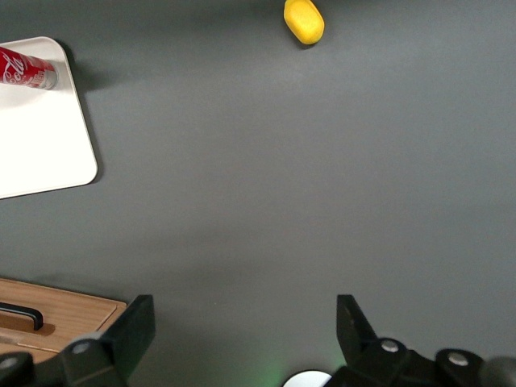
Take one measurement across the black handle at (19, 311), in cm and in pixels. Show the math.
Actual size ≈ 7.2 cm
Edge pixels: (6, 303), (42, 324)
Size in pixels = sqrt((42 - 6)^2 + (324 - 303)^2) = 42 px
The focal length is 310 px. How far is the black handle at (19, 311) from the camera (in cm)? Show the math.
Distance from the camera = focal length * actual size / size in pixels = 310 * 7.2 / 42 = 53.1 cm
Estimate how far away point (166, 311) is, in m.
0.674
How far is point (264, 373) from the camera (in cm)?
71.0
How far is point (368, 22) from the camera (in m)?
0.552
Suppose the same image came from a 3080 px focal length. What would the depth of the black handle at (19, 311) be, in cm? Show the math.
Distance from the camera = focal length * actual size / size in pixels = 3080 * 7.2 / 42 = 528.0 cm
